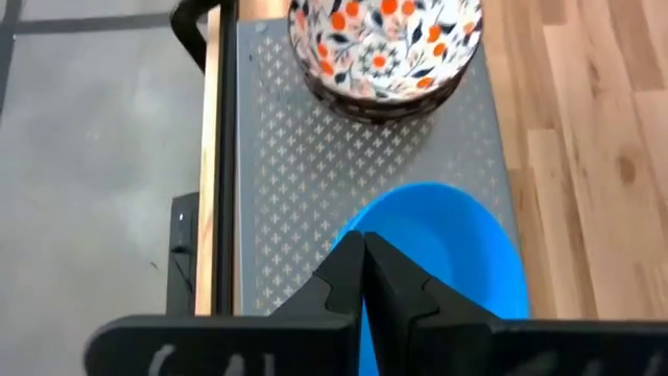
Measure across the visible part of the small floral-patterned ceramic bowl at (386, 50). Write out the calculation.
True size ≈ 10.9 cm
Opposite edges: (299, 61), (469, 61)
Size in the image = 469 − 299 = 170 px
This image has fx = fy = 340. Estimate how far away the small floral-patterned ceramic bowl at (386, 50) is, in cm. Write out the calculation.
Distance = focal length × true size / size in the image = 340 × 10.9 / 170 = 21.8 cm
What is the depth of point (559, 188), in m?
0.400
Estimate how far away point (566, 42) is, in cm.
44.0
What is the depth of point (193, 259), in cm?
75.3
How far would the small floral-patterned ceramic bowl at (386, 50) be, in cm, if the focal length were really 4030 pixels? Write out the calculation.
Distance = focal length × true size / size in the image = 4030 × 10.9 / 170 = 258.4 cm
